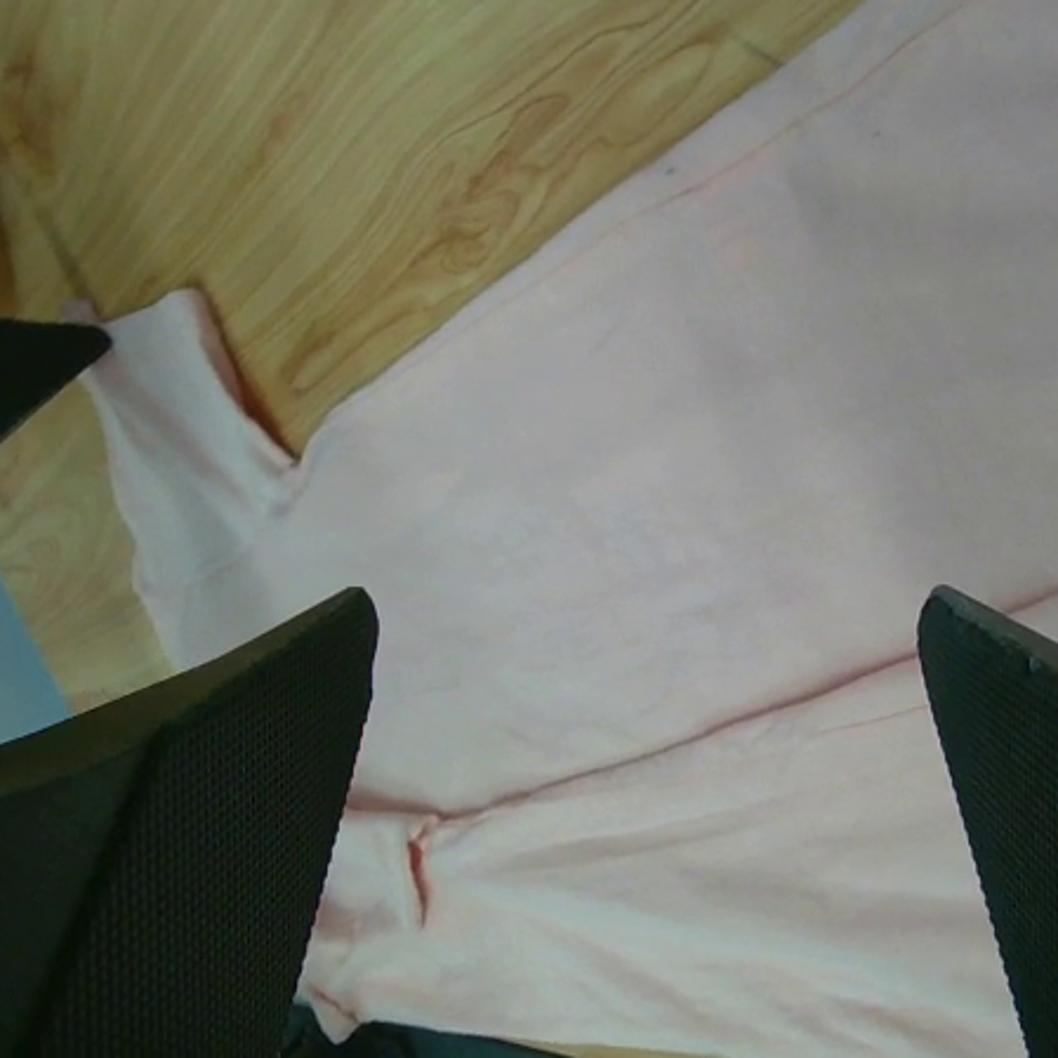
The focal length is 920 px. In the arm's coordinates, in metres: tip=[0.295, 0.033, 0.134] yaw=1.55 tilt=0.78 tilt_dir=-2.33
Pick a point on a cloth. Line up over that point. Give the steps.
Cloth: pixel (1030, 291)
Where the gripper would land: (923, 433)
Error right in the picture ≈ 0.022 m
Error up in the picture ≈ 0.038 m
Picture right, in the arm's axes = (cos(yaw), sin(yaw)) = (cos(1.55), sin(1.55)) = (0.021, 1.000)
Picture up, in the arm's axes = (-sin(yaw), cos(yaw)) = (-1.000, 0.021)
Move = error right × picture right + error up × picture up = 0.022 × (0.021, 1.000) + 0.038 × (-1.000, 0.021) = (-0.038, 0.023) m
New position = tip + move = (0.295, 0.033) + (-0.038, 0.023) = (0.257, 0.056) m
Distance to move = √((-0.038)² + 0.023²) = 0.044 m
Lined up to begin with (within 0.02 m)? 0.044 ≥ 0.02, so no
